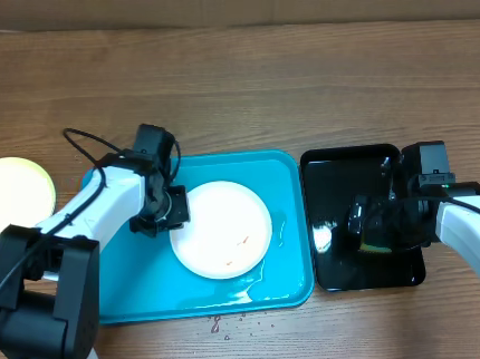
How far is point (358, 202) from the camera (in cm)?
83.4
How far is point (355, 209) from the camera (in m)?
0.831
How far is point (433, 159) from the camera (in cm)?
71.0
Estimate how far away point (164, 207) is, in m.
0.791
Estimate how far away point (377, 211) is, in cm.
81.5
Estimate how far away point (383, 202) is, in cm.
82.0
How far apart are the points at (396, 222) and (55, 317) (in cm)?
52.5
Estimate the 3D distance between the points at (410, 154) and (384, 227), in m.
0.133
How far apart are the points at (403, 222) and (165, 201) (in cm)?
36.3
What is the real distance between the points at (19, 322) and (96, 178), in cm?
20.4
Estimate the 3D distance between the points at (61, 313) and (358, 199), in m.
0.531
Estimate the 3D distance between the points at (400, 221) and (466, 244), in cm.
19.4
